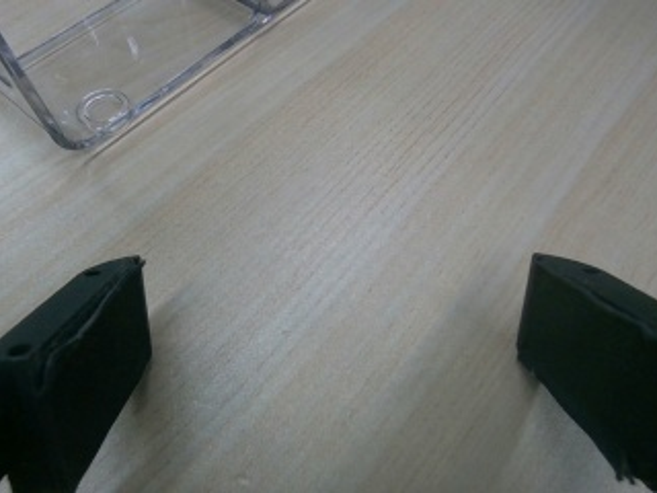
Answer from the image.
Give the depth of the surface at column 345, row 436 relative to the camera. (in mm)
roughly 101 mm
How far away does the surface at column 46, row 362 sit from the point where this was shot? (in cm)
roughly 5.8 cm
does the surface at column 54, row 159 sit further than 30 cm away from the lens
no
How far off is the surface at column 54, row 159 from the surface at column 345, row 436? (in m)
roughly 0.118 m
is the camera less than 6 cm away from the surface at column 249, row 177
no
